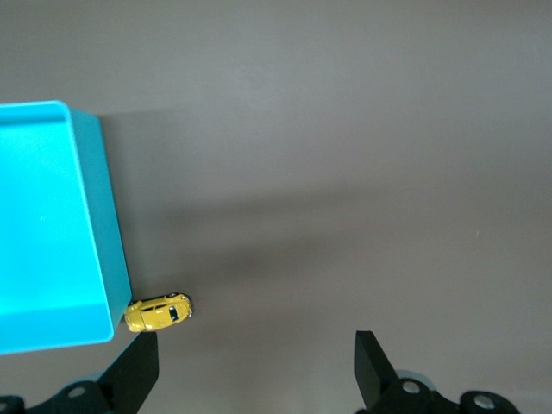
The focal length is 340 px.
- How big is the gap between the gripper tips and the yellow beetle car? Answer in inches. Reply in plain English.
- 16.8 in from the fingertips.
